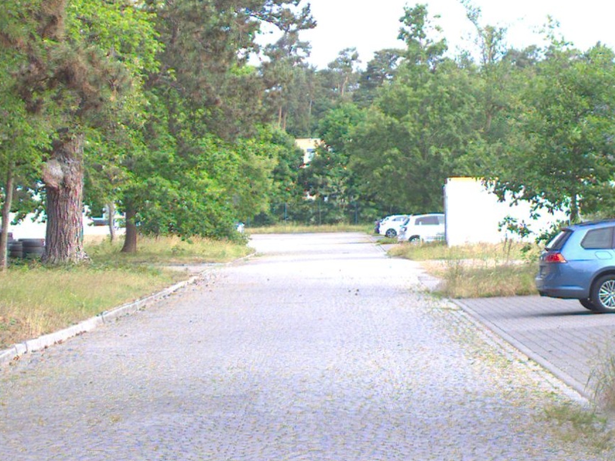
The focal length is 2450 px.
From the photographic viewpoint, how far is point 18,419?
64.0ft

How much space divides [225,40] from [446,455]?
37698 mm

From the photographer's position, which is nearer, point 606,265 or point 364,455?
point 364,455

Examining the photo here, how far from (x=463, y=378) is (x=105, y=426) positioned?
6.15 m

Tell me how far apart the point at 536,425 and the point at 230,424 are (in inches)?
88.6

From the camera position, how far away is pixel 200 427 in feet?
58.5

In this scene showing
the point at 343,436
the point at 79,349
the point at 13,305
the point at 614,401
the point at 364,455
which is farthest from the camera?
the point at 13,305

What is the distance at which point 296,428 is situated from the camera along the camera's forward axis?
17.7 metres

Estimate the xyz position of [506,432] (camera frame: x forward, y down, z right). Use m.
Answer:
(17.41, 1.42, 1.42)

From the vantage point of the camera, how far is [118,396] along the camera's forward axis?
2156 centimetres

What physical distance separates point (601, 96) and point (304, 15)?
16.6 m

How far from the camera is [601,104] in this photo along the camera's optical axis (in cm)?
4970

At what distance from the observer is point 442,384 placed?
23012 mm

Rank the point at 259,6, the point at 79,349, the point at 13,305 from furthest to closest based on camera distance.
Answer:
1. the point at 259,6
2. the point at 13,305
3. the point at 79,349

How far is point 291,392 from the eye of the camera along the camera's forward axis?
69.6 ft

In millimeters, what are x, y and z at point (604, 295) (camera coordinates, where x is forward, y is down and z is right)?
(38934, 1036, 4717)

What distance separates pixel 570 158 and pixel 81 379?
88.4ft

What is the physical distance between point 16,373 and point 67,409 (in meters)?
6.40

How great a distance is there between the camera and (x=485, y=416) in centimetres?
1882

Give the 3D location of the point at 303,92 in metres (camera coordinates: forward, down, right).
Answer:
(67.21, -3.76, -0.12)

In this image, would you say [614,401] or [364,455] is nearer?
[364,455]

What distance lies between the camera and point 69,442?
1706cm

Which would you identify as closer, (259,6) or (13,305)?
(13,305)
